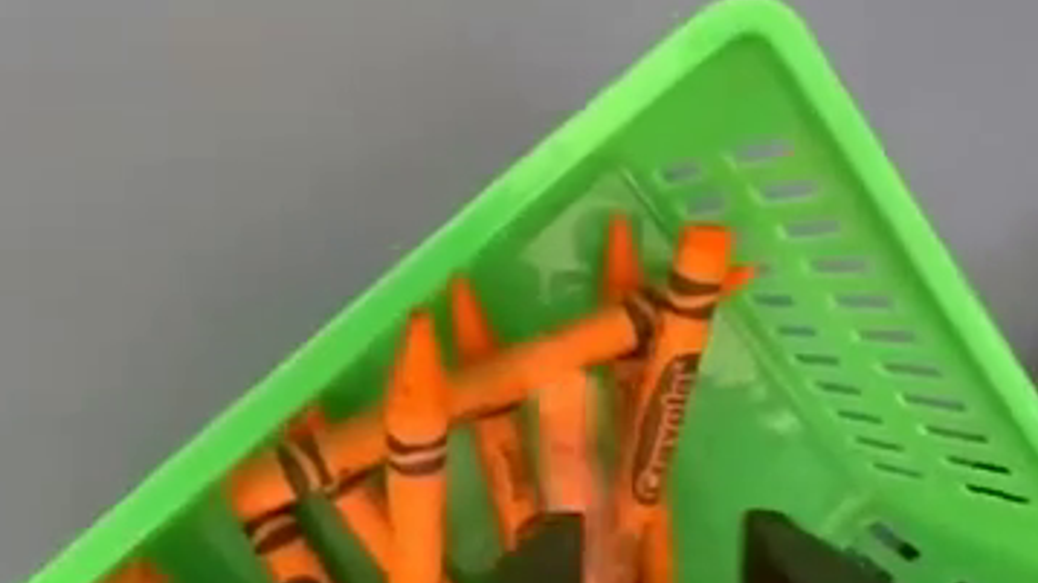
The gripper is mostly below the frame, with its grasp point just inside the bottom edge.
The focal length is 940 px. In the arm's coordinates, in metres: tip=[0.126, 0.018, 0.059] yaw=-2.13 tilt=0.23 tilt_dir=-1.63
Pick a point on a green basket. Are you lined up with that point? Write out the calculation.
Green basket: pixel (891, 375)
Going straight down, the gripper lands at: (583, 426)
Gap right in the picture ~ 0.047 m
Gap up in the picture ~ 0.010 m
Picture right, in the arm's axes = (cos(yaw), sin(yaw)) = (cos(-2.13), sin(-2.13)) = (-0.531, -0.848)
Picture up, in the arm's axes = (-sin(yaw), cos(yaw)) = (0.848, -0.531)
Move = gap right * picture right + gap up * picture up = 0.047 * (-0.531, -0.848) + 0.010 * (0.848, -0.531) = (-0.016, -0.045) m
Target = tip + move = (0.126, 0.018) + (-0.016, -0.045) = (0.110, -0.027) m
Length of the move = sqrt((-0.016)**2 + (-0.045)**2) = 0.048 m
Lined up (within 0.02 m)? 0.048 >= 0.02, so no
